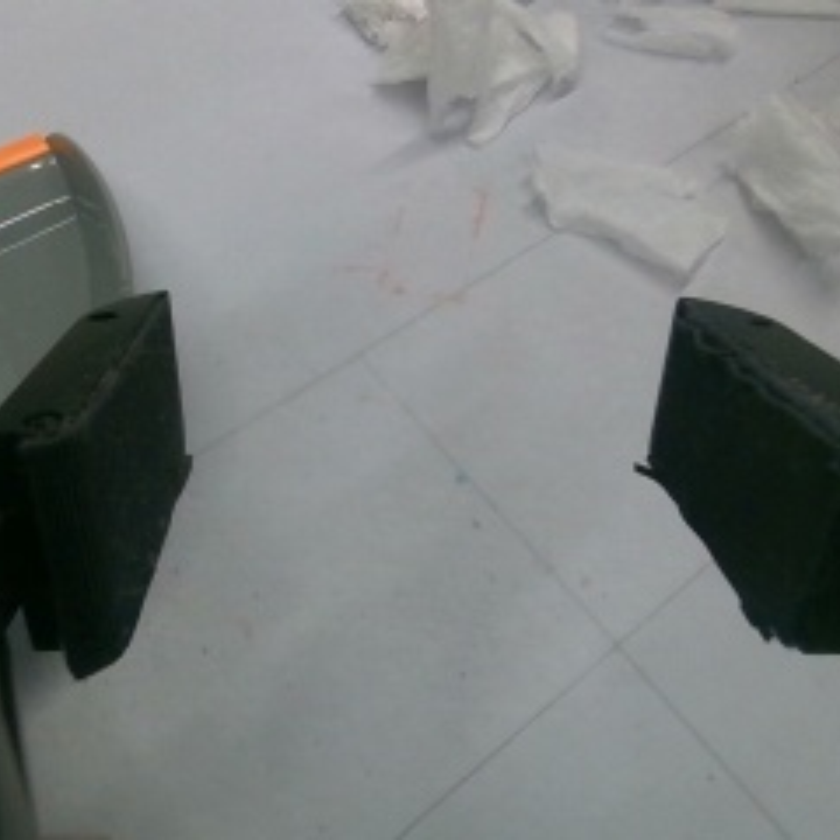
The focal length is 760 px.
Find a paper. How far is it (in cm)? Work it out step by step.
Pixel: (607, 201)
Endpoints: (537, 170), (716, 240)
Apparent span = sqrt((716 - 537)^2 + (240 - 170)^2) = 192 px
True span ≈ 5.5 cm
Distance from the camera = focal length * true span / apparent span = 760 * 5.5 / 192 = 21.8 cm
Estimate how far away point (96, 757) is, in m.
0.150
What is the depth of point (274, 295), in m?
0.206
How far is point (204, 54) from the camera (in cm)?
25.4
